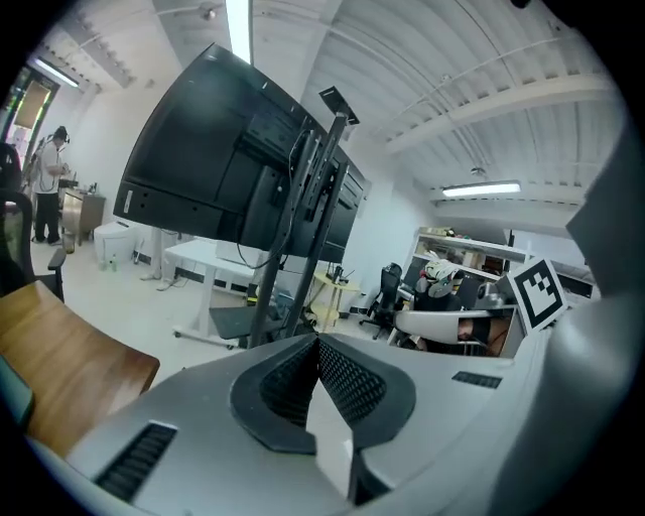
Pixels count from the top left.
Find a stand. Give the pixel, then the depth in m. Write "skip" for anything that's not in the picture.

[283, 234], 0.52 metres

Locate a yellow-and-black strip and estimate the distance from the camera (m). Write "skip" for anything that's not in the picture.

skip

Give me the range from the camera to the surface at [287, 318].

0.74 metres

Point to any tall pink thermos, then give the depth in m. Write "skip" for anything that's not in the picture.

skip

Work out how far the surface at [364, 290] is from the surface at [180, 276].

2.96 metres

